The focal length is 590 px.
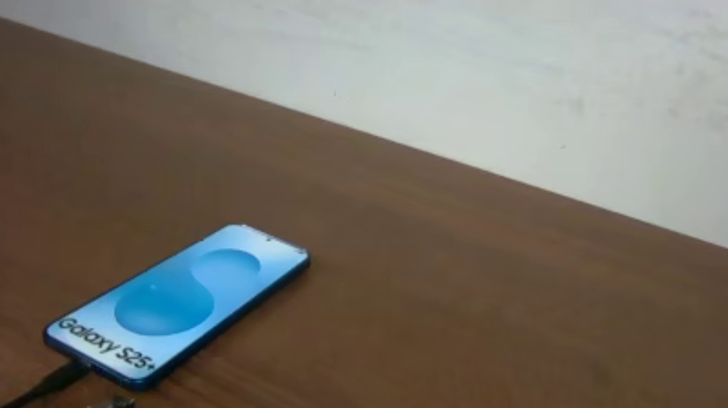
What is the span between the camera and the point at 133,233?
0.46m

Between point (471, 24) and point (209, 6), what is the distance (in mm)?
327

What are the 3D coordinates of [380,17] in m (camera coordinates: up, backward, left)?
(0.202, -0.643, -0.020)

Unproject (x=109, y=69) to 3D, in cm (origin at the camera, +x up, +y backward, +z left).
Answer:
(16.7, -77.4, 31.3)

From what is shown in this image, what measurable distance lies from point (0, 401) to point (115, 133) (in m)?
0.35

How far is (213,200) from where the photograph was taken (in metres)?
0.51

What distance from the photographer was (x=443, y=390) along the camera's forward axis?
34.5cm

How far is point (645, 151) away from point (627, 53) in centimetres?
9.8

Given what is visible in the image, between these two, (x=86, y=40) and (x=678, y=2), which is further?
(x=86, y=40)

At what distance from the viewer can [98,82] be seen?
730mm

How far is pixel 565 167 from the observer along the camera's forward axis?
0.61 metres

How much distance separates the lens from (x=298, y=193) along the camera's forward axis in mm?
546

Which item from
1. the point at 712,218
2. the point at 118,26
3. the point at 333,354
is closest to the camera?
the point at 333,354

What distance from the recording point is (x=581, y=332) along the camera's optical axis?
16.07 inches

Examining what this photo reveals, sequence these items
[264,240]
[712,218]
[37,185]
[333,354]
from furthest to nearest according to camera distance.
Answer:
[712,218]
[37,185]
[264,240]
[333,354]

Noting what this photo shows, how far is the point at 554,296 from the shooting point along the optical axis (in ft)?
1.46

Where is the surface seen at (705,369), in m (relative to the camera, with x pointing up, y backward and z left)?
(-0.116, -0.385, -0.239)

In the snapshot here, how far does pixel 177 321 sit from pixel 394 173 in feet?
0.99

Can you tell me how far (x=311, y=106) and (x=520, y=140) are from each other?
25.7 cm

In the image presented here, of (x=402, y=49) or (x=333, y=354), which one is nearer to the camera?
(x=333, y=354)

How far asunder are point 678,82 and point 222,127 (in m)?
0.47

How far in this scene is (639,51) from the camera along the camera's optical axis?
53.4 centimetres

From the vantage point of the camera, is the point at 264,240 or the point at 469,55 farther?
the point at 469,55
